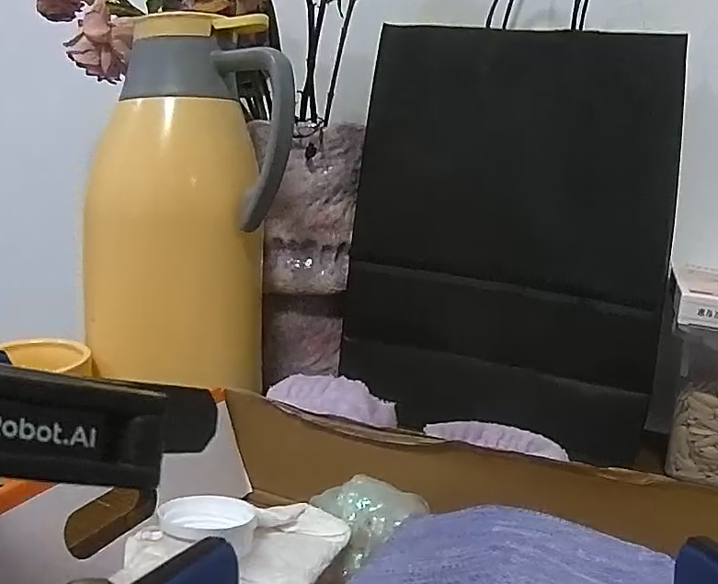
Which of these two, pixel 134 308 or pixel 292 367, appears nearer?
pixel 134 308

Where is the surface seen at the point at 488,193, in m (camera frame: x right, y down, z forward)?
(0.097, -0.076, 0.513)

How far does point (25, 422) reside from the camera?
12.5 centimetres

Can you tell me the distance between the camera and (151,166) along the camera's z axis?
1.480 feet

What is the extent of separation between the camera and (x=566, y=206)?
1.583 ft

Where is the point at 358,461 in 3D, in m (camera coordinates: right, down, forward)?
(-0.001, 0.094, 0.377)

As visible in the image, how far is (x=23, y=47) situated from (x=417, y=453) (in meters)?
0.910

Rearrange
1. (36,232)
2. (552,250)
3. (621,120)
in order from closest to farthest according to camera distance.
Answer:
(621,120) → (552,250) → (36,232)

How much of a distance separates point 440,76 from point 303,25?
176 millimetres

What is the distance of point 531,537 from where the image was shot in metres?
0.243

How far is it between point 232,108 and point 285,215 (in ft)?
0.389

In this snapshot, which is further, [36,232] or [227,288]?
[36,232]

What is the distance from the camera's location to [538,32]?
486 mm

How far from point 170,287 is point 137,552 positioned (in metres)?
0.232

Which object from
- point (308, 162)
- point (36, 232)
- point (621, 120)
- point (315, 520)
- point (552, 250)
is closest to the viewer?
point (315, 520)

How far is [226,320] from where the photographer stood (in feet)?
1.591

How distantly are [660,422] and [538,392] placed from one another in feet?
0.375

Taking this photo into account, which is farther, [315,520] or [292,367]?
[292,367]

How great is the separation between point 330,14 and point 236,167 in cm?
23.0

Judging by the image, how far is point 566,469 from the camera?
323mm

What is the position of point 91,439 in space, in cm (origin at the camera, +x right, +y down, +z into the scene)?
(-5.8, 3.0, 13.7)

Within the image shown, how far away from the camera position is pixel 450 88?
52.0 centimetres

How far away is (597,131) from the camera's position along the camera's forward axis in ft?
1.520
